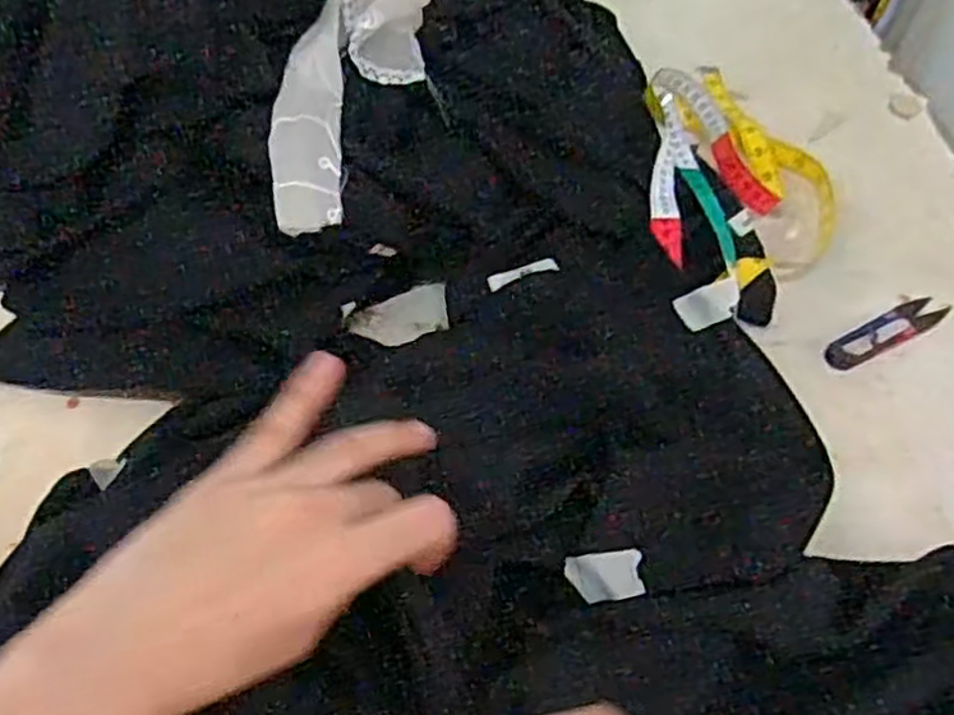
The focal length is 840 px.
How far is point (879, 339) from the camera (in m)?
0.571
